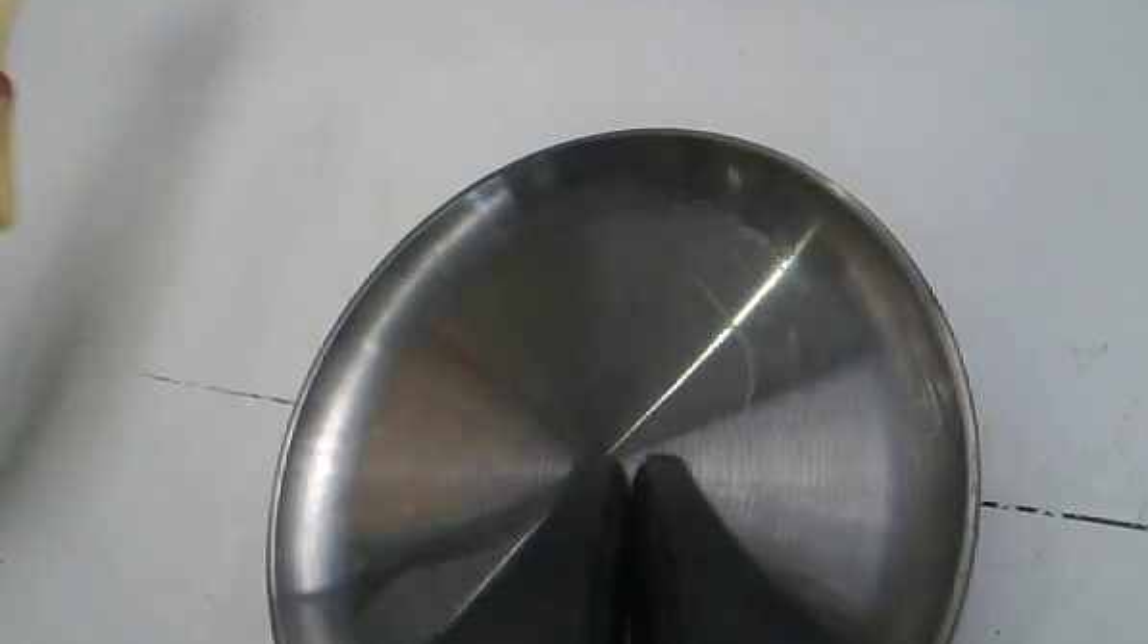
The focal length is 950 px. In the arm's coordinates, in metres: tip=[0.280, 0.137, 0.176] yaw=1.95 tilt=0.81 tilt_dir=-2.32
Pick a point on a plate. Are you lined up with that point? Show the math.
Plate: at (387, 406)
Spot straight below the gripper: (865, 633)
Gap right in the picture ≈ -0.180 m
Gap up in the picture ≈ 0.086 m
Picture right, in the arm's axes = (cos(yaw), sin(yaw)) = (cos(1.95), sin(1.95)) = (-0.370, 0.929)
Picture up, in the arm's axes = (-sin(yaw), cos(yaw)) = (-0.929, -0.370)
Move = gap right × picture right + gap up × picture up = -0.180 × (-0.370, 0.929) + 0.086 × (-0.929, -0.370) = (-0.013, -0.199) m
Goal = tip + move = (0.280, 0.137) + (-0.013, -0.199) = (0.267, -0.062) m
Length of the move = √((-0.013)² + (-0.199)²) = 0.199 m
Lined up (within 0.02 m)? 0.199 ≥ 0.02, so no
